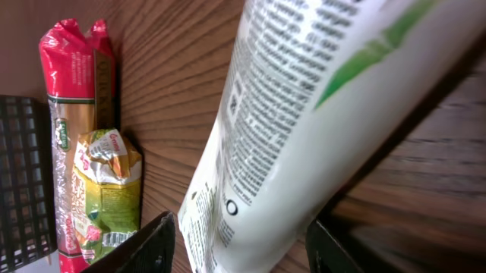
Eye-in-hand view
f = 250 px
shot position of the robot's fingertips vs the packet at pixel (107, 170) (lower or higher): Lower.
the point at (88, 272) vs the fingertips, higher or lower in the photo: Lower.
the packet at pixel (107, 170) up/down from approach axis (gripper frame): 3.8 cm down.
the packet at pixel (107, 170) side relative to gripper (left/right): Left.
